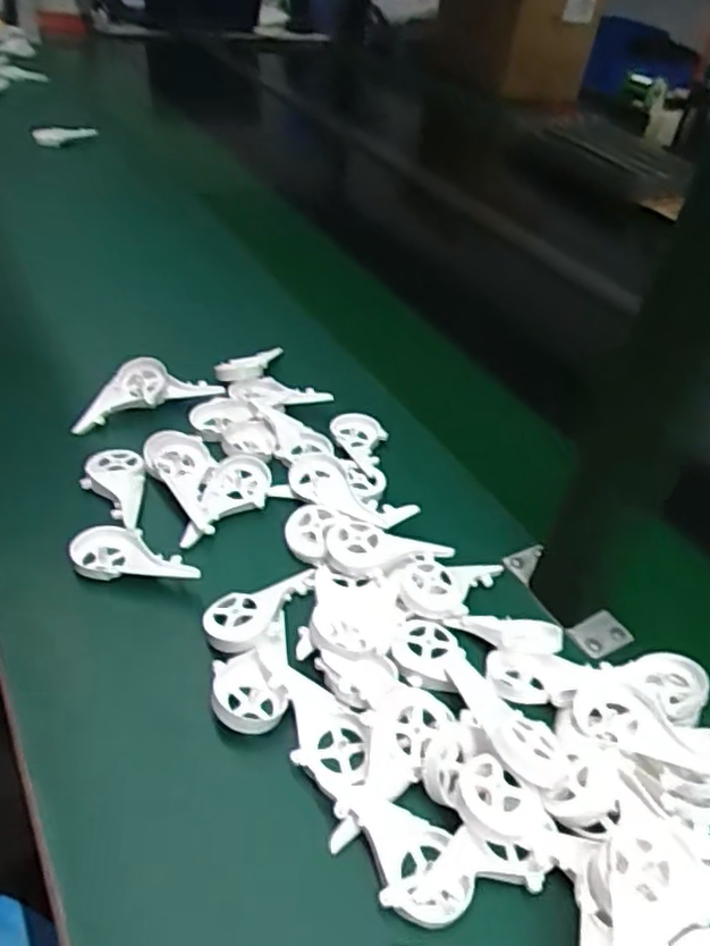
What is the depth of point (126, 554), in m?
0.496
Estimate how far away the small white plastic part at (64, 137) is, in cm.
109.6
